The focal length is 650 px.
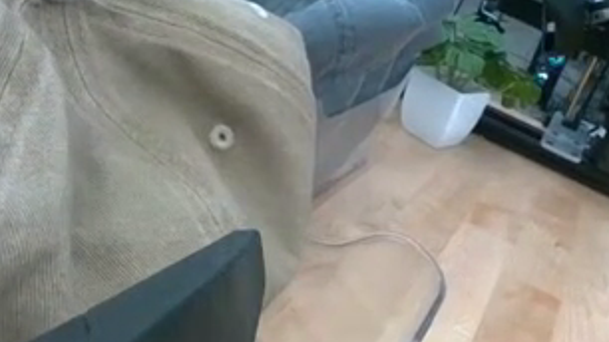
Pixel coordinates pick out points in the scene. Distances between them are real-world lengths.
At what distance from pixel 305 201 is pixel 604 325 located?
31.4 centimetres

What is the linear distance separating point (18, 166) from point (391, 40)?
0.942 ft

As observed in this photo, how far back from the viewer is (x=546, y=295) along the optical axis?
0.460 meters

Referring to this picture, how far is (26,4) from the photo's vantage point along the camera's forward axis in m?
0.191

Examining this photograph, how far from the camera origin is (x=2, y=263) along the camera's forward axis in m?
0.150

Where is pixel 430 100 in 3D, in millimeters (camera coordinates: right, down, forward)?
(129, -72, 641)

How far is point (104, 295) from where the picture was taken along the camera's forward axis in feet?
0.556

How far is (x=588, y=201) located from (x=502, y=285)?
10.02 inches

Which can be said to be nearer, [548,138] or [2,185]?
[2,185]

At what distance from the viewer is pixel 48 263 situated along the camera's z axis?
0.518 ft

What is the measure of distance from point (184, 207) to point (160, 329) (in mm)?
116

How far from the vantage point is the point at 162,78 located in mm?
214

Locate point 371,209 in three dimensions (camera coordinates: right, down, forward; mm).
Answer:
(53, 30, 500)

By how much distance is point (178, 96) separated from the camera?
0.698ft

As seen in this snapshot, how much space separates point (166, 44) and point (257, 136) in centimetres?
4.1

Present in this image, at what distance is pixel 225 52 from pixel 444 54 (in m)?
0.426

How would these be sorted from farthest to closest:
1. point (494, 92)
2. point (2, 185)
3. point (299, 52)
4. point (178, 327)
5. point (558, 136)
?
point (558, 136) > point (494, 92) > point (299, 52) > point (2, 185) > point (178, 327)

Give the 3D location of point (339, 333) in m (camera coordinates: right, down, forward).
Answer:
(0.021, 0.089, 0.363)

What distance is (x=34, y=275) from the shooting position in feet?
0.511

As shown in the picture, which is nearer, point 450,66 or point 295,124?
point 295,124

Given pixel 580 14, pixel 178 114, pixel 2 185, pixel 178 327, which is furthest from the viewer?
pixel 580 14

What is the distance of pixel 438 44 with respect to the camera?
612 millimetres

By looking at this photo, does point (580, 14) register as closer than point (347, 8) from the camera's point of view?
No
